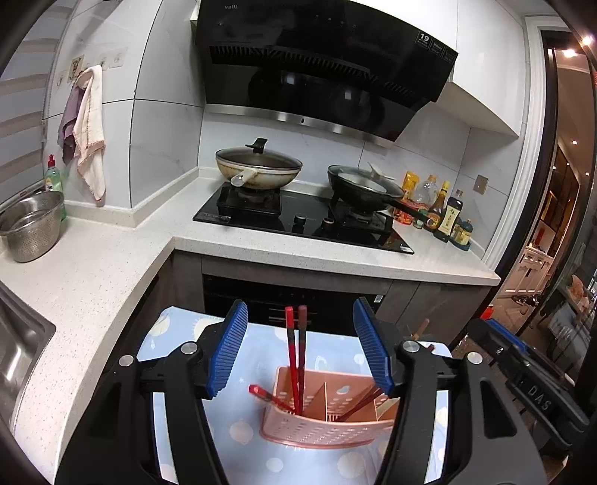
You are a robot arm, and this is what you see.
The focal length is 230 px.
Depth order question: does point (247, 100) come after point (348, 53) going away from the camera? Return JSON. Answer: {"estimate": true}
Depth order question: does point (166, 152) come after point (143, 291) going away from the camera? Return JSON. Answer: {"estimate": true}
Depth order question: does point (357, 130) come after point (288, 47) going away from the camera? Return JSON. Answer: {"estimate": true}
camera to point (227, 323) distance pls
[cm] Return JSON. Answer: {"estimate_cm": 9.8}
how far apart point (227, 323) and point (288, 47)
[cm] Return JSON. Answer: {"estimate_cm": 79.9}
